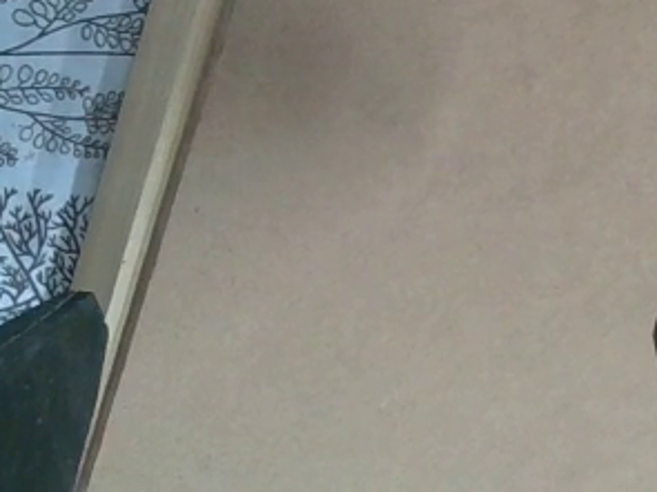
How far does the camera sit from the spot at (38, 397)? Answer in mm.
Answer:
Around 125 millimeters
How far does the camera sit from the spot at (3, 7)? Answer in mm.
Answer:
Around 144 millimeters
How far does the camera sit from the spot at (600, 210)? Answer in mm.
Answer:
Around 234 millimeters
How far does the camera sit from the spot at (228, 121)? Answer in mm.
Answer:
Around 167 millimeters
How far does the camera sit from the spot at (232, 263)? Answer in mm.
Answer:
Around 181 millimeters
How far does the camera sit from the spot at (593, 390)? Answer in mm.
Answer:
Around 269 millimeters
